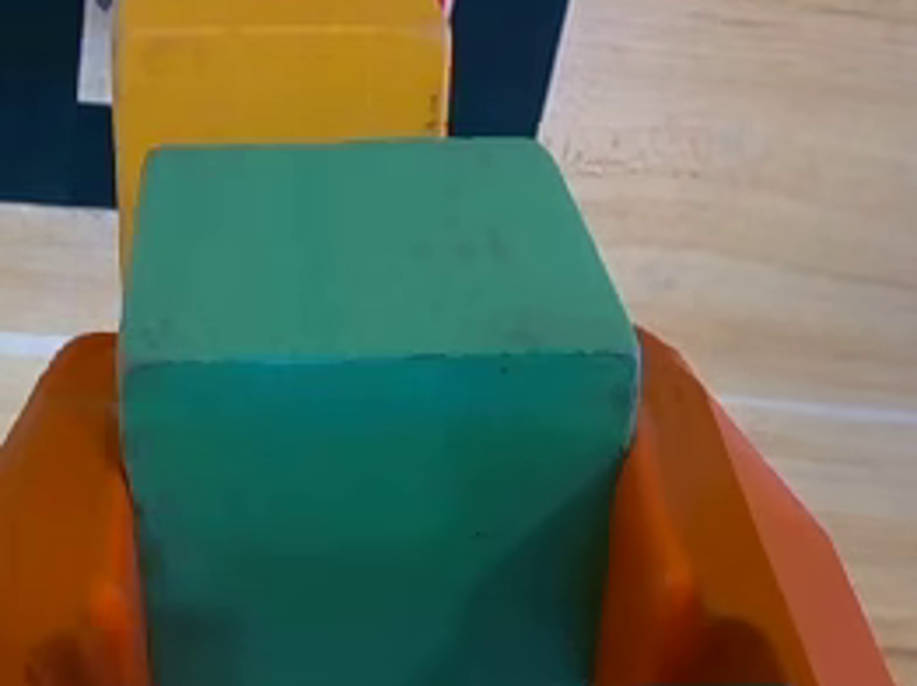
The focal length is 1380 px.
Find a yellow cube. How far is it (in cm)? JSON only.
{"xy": [246, 43], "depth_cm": 15.5}
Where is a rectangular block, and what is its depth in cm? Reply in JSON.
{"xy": [379, 351], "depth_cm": 10.9}
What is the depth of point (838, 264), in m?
0.261
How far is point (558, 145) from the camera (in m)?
0.248
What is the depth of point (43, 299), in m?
0.257
